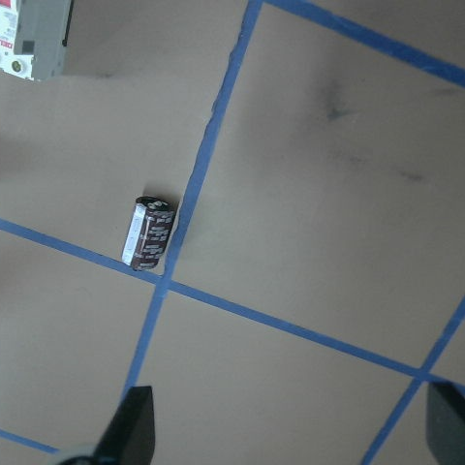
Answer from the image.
A gripper closing on the capacitor located at column 153, row 213 needs an opening of about 30 millimetres.
In real life, the capacitor located at column 153, row 213 is about 57 millimetres long.
